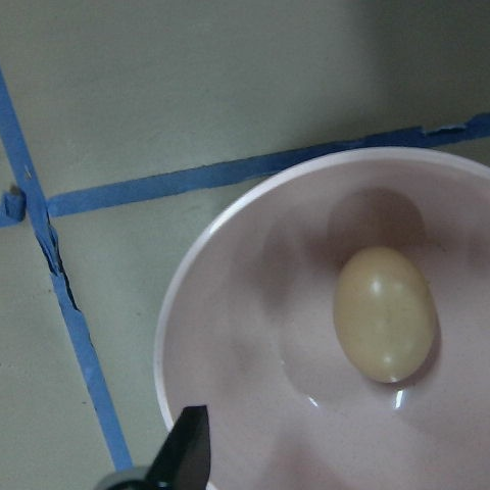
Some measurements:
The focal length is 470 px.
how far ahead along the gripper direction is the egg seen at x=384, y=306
2.9 centimetres
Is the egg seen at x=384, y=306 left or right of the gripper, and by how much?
right 1.5 centimetres
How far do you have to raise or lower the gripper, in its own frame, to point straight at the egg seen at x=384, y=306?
up 3.1 centimetres
